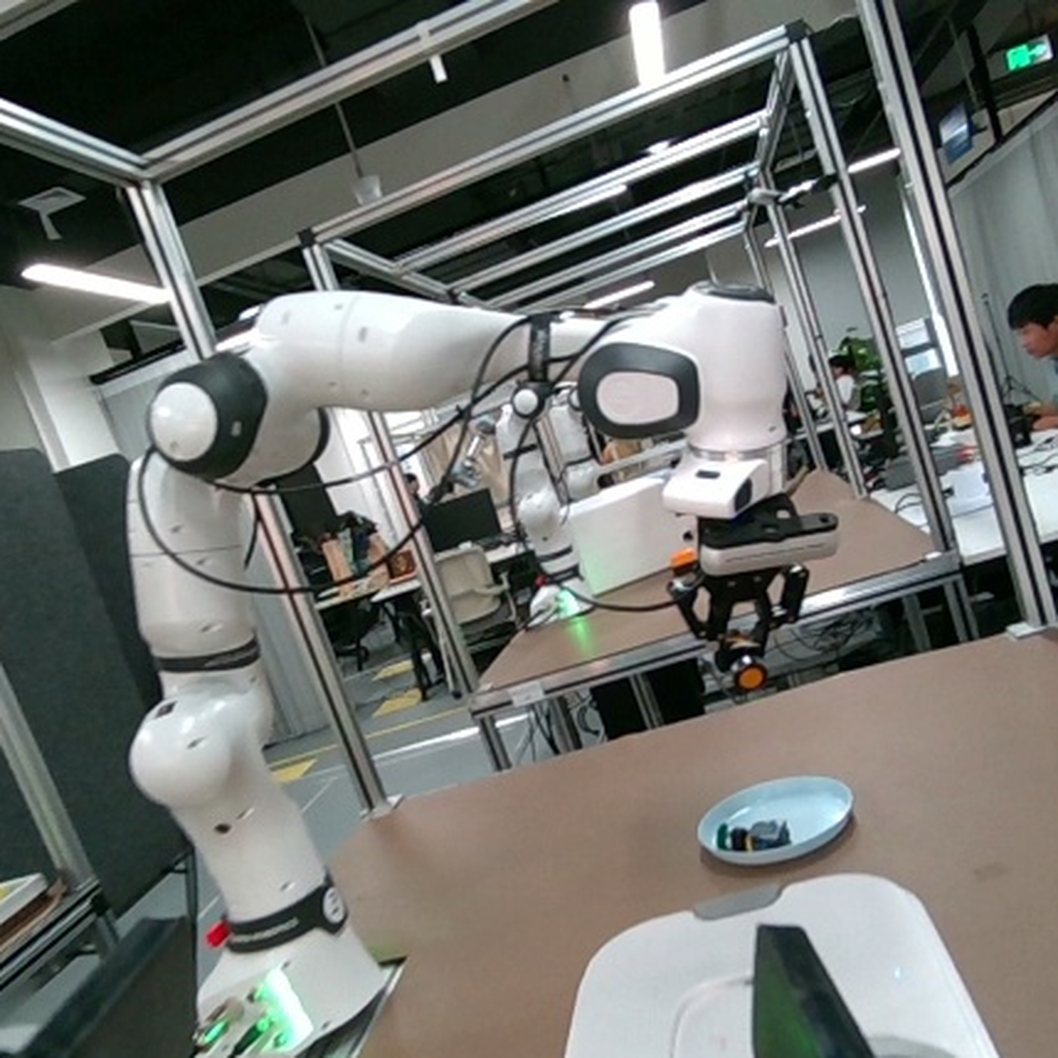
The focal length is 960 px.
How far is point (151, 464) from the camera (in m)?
0.90
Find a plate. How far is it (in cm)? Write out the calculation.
Pixel: (812, 802)
Endpoints: (698, 834), (851, 808)
Size in pixels = √((851 − 698)² + (834 − 808)²) = 155 px
True size ≈ 18.2 cm
Depth = focal length × true size / size in pixels = 960 × 18.2 / 155 = 112.7 cm
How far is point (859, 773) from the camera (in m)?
1.21
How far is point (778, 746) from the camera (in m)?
1.39
